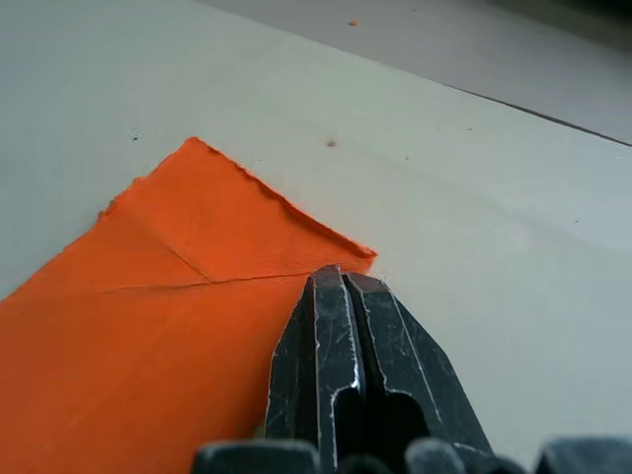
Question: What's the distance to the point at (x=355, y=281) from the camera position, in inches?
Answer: 3.3 in

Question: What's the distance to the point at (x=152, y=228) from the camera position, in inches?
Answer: 4.8 in

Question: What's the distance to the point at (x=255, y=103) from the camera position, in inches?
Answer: 6.3 in

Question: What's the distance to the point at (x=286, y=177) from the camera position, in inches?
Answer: 5.3 in

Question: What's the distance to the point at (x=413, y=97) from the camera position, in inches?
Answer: 6.5 in

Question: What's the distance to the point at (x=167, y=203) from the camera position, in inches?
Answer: 5.0 in

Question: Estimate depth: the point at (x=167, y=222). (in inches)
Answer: 4.9 in

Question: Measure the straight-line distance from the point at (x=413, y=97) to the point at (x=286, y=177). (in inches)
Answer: 2.8 in

